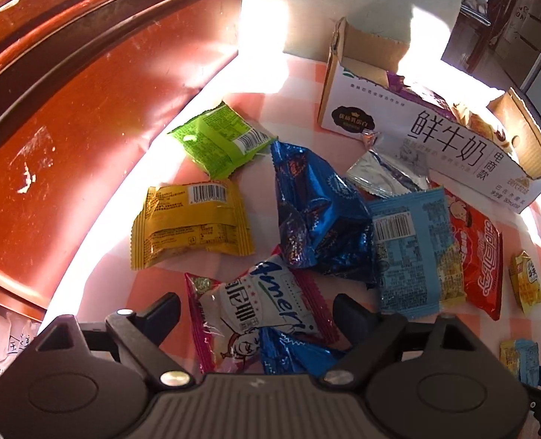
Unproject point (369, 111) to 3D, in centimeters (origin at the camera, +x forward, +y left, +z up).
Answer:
(22.9, -9.1, 9.9)

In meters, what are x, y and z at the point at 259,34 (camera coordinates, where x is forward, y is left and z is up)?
(0.362, 0.013, 0.288)

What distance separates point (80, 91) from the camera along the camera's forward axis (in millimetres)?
129

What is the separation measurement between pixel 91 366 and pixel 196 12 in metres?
0.296

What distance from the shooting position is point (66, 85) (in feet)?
0.379

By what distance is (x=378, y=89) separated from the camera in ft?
0.679

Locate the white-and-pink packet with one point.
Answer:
[260, 308]

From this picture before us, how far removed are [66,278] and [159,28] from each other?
0.692ft

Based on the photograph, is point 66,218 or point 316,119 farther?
point 316,119

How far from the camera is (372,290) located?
18.1 cm

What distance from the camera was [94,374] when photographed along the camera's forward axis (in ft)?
0.164

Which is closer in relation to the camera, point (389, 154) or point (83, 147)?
point (83, 147)

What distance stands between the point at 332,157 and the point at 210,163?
0.356 feet

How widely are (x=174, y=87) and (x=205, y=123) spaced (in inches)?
2.23

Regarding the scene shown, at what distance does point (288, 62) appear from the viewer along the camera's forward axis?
0.357 m

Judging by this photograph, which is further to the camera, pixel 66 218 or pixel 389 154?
pixel 389 154

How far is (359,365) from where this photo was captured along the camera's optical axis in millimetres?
64

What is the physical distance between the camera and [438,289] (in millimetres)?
159
